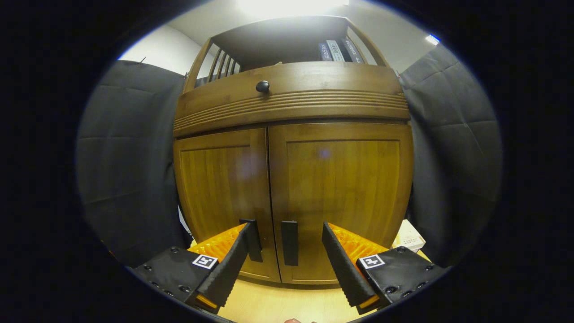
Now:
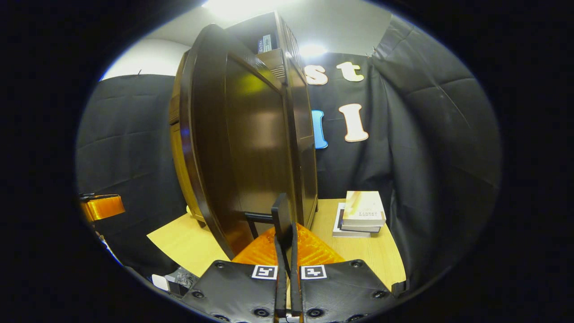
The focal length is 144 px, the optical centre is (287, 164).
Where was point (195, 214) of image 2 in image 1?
hidden
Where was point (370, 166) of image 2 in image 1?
hidden
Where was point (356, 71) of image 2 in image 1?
hidden
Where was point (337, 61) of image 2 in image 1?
hidden
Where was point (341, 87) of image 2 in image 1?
hidden
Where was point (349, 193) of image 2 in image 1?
hidden
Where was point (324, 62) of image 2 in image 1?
hidden
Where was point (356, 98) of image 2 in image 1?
hidden
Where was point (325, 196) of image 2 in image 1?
hidden
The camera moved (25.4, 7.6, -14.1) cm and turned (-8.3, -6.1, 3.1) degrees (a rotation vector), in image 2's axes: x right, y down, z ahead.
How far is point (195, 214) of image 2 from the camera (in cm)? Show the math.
Match in image 1: hidden, so can't triangulate
Depth by eye ≈ 56.0 cm
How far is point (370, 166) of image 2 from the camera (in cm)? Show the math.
Match in image 1: hidden, so can't triangulate
Depth by eye ≈ 87.4 cm
